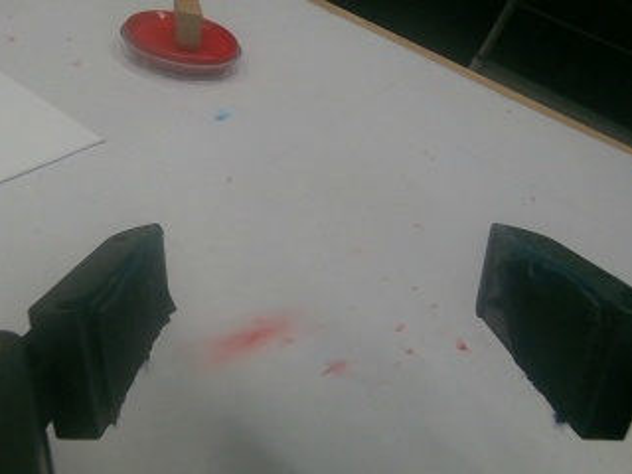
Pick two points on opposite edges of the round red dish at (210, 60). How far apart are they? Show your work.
Actual size ~ 7.4 cm
Edge pixels: (124, 32), (237, 57)
Size in pixels = sqrt((237 - 124)**2 + (57 - 32)**2) = 116 px
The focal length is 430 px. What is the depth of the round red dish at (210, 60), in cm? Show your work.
Depth = focal length * actual size / size in pixels = 430 * 7.4 / 116 = 27.4 cm
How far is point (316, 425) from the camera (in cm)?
13.8
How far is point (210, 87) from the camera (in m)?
0.279
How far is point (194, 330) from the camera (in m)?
0.152
